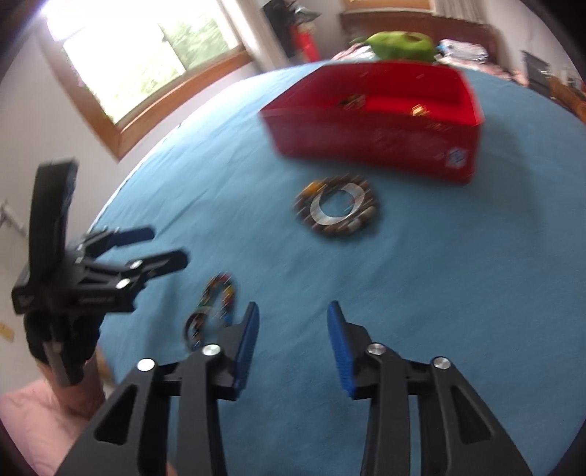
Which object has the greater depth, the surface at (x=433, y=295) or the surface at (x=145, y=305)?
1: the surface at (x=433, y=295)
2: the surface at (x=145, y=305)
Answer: 2
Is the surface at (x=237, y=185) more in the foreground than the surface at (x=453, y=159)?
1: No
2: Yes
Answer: 1
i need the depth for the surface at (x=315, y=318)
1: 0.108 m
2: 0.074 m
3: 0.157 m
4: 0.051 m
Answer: 3
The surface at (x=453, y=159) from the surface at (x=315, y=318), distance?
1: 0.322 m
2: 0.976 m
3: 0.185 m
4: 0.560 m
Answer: 3
